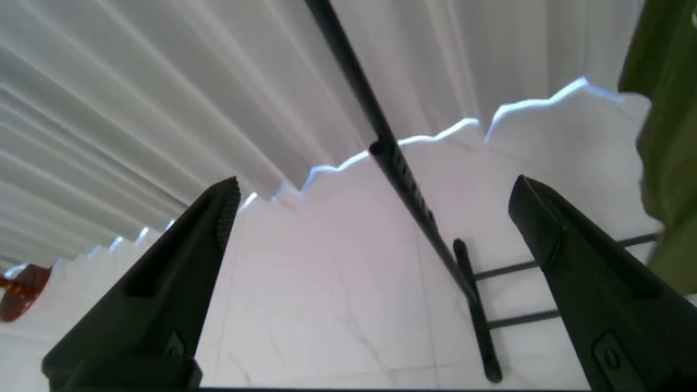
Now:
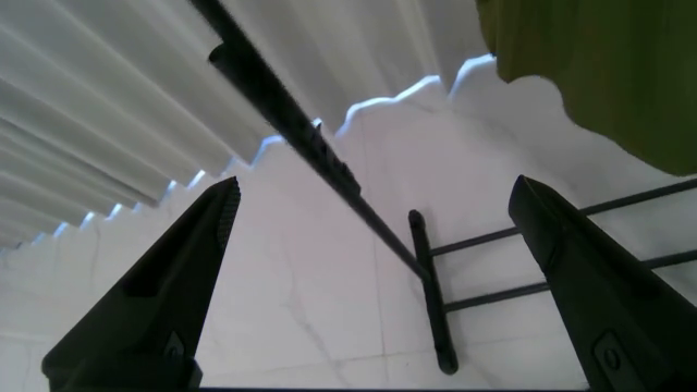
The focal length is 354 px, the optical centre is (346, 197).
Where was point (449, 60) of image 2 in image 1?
[487, 104]
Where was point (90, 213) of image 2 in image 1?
[145, 229]
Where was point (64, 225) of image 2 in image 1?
[120, 240]
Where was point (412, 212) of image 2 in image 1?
[456, 241]
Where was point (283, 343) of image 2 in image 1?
[340, 353]
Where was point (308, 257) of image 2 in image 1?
[360, 277]
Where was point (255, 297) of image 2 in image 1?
[311, 311]
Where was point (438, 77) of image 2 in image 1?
[475, 120]
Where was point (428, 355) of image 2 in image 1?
[475, 366]
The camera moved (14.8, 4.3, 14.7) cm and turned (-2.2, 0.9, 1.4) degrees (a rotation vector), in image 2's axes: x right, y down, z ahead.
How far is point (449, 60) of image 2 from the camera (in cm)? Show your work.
Match in image 1: (487, 104)
Lens distortion: small
Without the rotation = (487, 104) rotated by (2.2, -0.9, -1.4) degrees = (480, 87)
Parallax in x = 480 - 449 = 31 px
Pixels from centre = 480 - 346 = 134 px
Depth = (focal length * move right - pixels from centre * move ahead) / parallax = (354 * 14.8 - 134 * 14.7) / 31 = (5239.2 - 1969.8) / 31 = 3269.4 / 31 = 105.5 cm
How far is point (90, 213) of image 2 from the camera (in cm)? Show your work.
Match in image 1: (145, 229)
Lens distortion: small
Without the rotation = (145, 229) rotated by (2.2, -0.9, -1.4) degrees = (139, 221)
Parallax in x = 139 - 90 = 49 px
Pixels from centre = 139 - 346 = -207 px
Depth = (focal length * move right - pixels from centre * move ahead) / parallax = (354 * 14.8 - (-207) * 14.7) / 49 = (5239.2 - (-3042.9)) / 49 = 8282.1 / 49 = 169.0 cm
